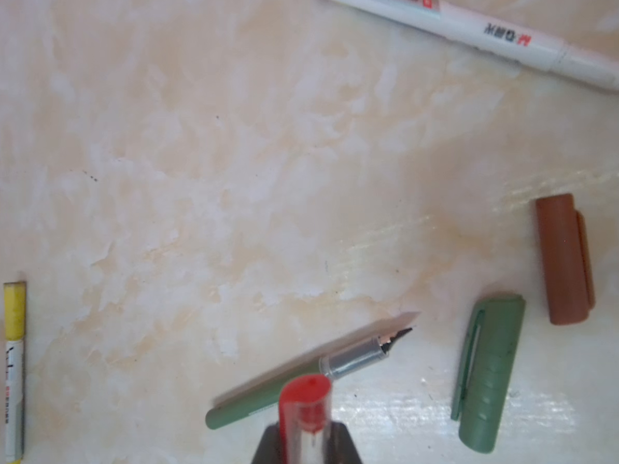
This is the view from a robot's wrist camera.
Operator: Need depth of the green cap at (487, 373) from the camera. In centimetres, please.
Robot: around 13.1 centimetres
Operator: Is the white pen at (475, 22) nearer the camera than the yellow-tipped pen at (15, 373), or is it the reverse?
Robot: the white pen
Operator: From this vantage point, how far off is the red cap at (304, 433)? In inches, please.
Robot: around 3.4 inches
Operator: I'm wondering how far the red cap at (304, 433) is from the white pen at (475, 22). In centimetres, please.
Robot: around 13.7 centimetres
